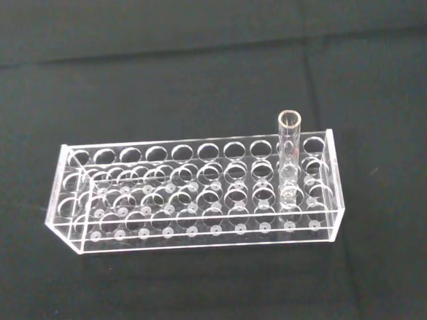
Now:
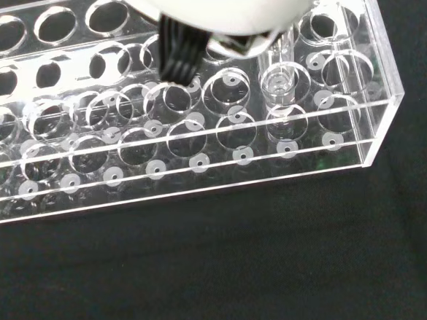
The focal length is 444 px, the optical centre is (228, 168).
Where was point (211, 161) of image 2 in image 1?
[247, 229]
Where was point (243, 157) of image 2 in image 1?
[265, 228]
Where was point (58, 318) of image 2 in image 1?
[157, 306]
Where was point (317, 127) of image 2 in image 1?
[306, 218]
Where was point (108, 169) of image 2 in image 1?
[189, 227]
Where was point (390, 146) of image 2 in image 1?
[345, 232]
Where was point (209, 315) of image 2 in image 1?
[240, 312]
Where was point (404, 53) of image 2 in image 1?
[357, 181]
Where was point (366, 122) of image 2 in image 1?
[331, 219]
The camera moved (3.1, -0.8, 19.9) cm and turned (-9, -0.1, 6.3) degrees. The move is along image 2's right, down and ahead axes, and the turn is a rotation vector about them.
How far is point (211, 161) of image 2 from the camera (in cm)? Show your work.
Same point in image 1: (247, 229)
Lens distortion: small
Without the rotation = (247, 229) rotated by (9, 0.1, -6.3) degrees = (250, 157)
Parallax in x = 250 - 211 = 39 px
Pixels from centre = 250 - 228 = 22 px
Depth = (focal length * move right - pixels from centre * move ahead) / parallax = (444 * 3.1 - 22 * 19.9) / 39 = (1376.4 - 437.8) / 39 = 938.6 / 39 = 24.1 cm
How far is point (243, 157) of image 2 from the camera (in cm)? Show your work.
Same point in image 1: (265, 228)
Lens distortion: small
Without the rotation = (265, 228) rotated by (9, 0.1, -6.3) degrees = (268, 154)
Parallax in x = 268 - 243 = 25 px
Pixels from centre = 268 - 228 = 40 px
Depth = (focal length * move right - pixels from centre * move ahead) / parallax = (444 * 3.1 - 40 * 19.9) / 25 = (1376.4 - 796) / 25 = 580.4 / 25 = 23.2 cm
